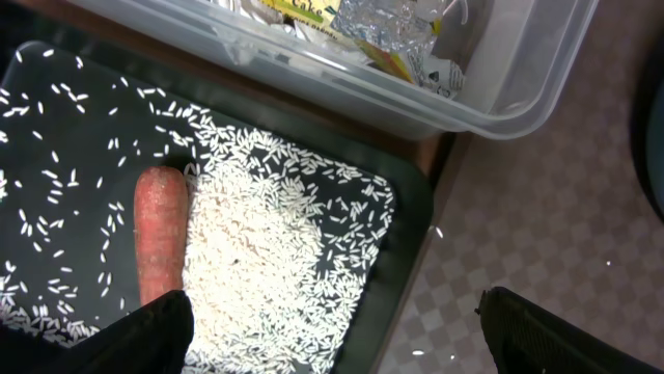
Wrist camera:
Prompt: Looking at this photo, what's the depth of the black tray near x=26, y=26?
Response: 20 cm

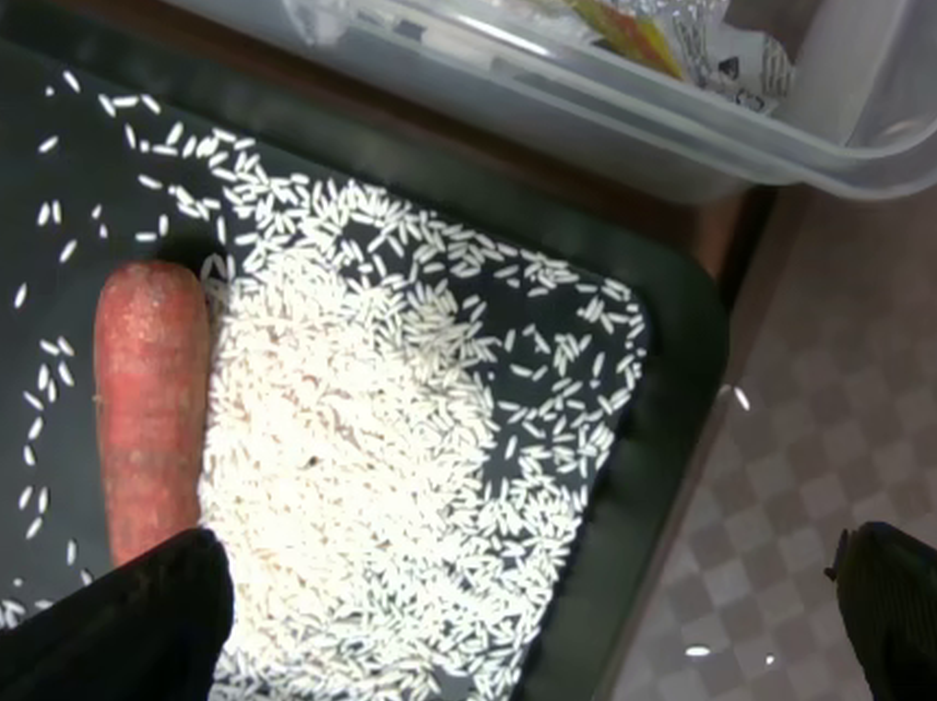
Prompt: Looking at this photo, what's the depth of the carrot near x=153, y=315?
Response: 18 cm

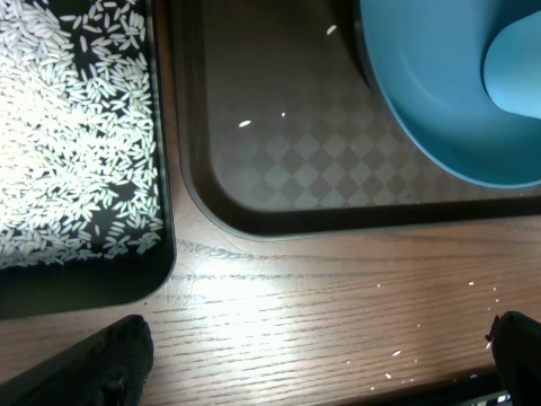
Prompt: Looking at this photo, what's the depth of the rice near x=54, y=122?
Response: 18 cm

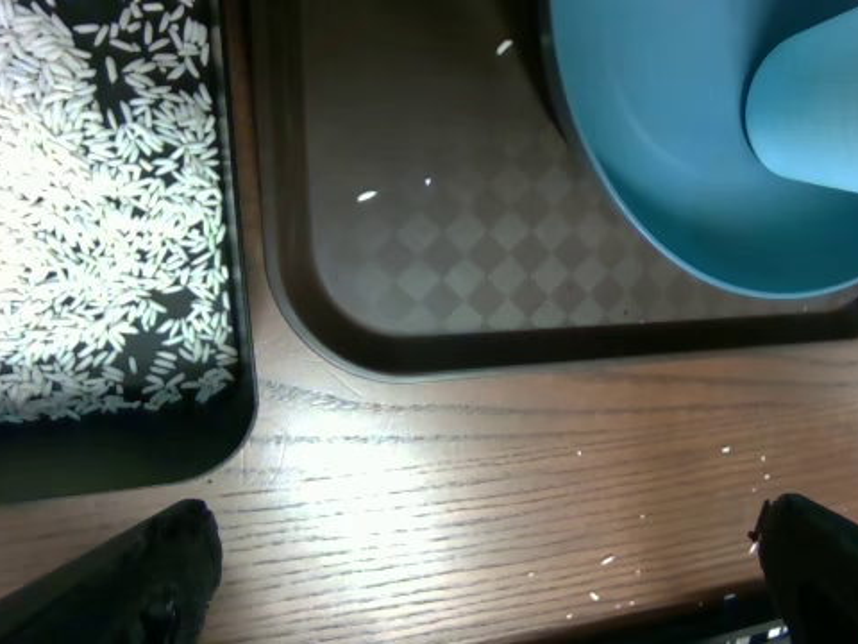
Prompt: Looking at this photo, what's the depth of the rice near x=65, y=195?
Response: 18 cm

